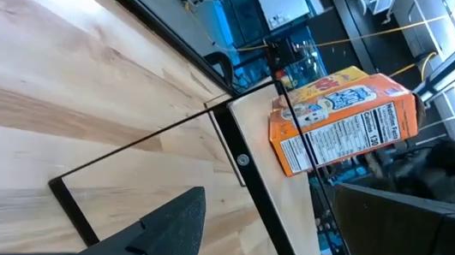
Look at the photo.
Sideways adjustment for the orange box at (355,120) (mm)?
Right 79 millimeters.

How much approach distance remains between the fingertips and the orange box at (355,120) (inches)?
Approx. 4.7 inches.

